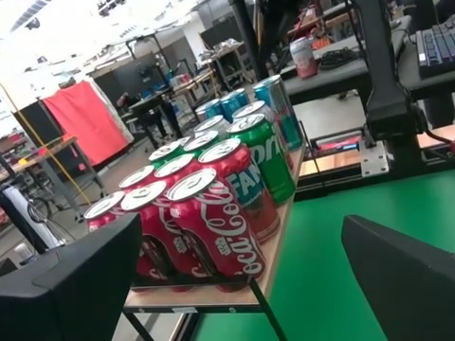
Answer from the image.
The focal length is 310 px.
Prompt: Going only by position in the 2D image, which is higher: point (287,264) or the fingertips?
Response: The fingertips.

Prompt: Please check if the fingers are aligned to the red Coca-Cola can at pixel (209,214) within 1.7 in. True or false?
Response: False.

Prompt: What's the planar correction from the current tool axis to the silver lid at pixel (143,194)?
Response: Left: 3.5 in and down: 3.1 in.

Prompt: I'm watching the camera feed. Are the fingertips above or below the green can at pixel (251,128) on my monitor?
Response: Below.

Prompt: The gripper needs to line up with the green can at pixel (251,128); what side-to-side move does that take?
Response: Right: 1.4 in.

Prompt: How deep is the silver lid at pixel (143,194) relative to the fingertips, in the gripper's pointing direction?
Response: About 8.1 in.

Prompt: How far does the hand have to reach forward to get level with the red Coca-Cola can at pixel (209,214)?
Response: About 6.0 in.

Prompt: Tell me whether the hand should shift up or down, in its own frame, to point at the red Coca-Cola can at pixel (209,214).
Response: Down.

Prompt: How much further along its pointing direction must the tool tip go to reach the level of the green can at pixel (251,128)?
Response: About 11.2 in.

